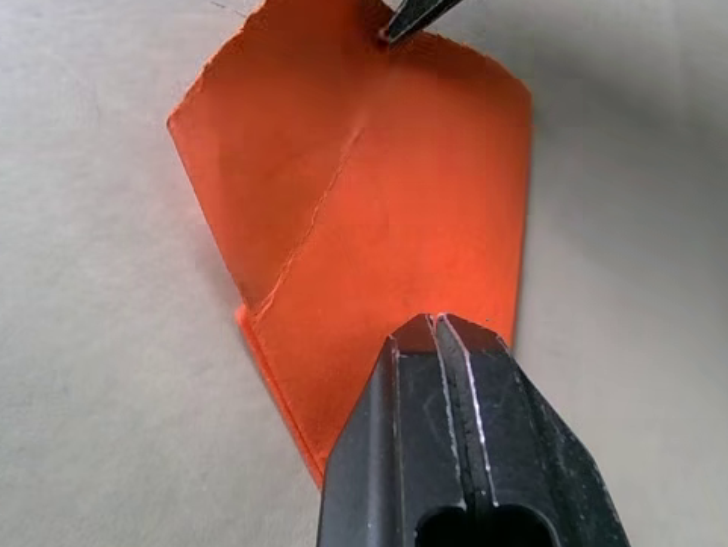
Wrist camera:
The surface at <616, 541> sits 6 centimeters from the camera.
Measured from the camera, the surface at <28, 176> is 11 centimeters away.
The camera depth at the surface at <332, 373> is 10 centimeters.
The direct distance between the surface at <28, 176> and the surface at <616, 541> works out to 11 centimeters.
The surface at <241, 111> is at a depth of 12 centimeters.
The distance of the surface at <627, 343> from the surface at <82, 493> is about 11 centimeters.
